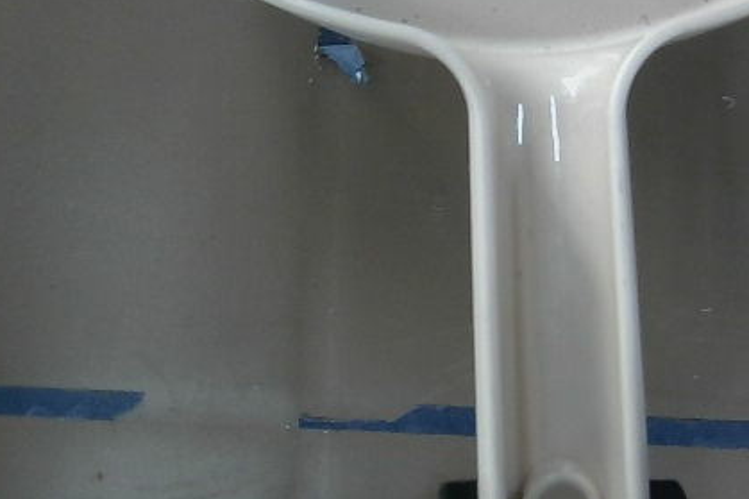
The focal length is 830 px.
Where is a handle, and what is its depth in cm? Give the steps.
Location: (562, 478)
Edges: (476, 361), (638, 355)
Apparent size = √((638 - 476)² + (361 - 355)²) = 162 px
Actual size ≈ 2.9 cm
Depth = focal length · actual size / apparent size = 830 · 2.9 / 162 = 14.9 cm
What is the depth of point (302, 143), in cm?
26.3
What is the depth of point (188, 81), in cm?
26.0
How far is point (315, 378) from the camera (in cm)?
26.8
